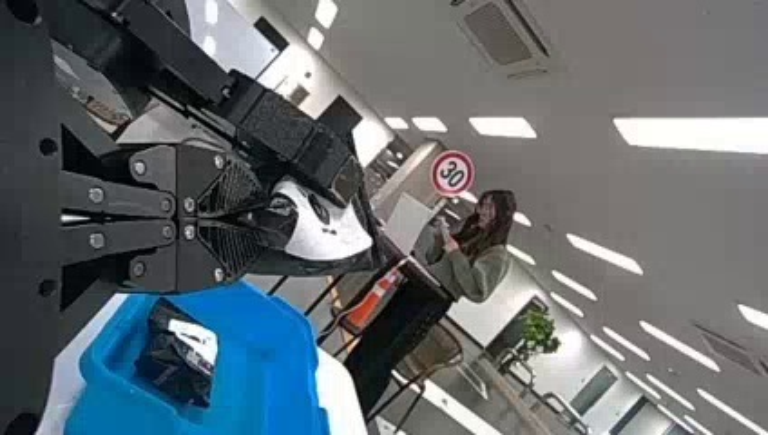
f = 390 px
A gripper closing on the black package at 176,359 needs an opening of about 7.2 cm.
The distance from the camera to the black package at 176,359 comes out to 38.3 cm.
